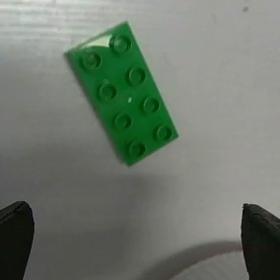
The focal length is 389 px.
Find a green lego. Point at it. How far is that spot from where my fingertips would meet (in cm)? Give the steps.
Where the fingertips would meet: at (135, 213), depth ≈ 14.9 cm
Green lego: at (123, 93), depth ≈ 18.6 cm
Ahead = object depth - fingertip depth = 18.6 - 14.9 = 3.7 cm
Right of the fingertips ≈ -0.7 cm
Down from the fingertips ≈ -5.3 cm
Total distance = √(ahead² + right² + down²) = √(3.7² + (-0.7)² + (-5.3)²) = 6.5 cm
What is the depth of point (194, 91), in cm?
20.9
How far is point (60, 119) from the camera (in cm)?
18.8
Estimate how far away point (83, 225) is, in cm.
20.8
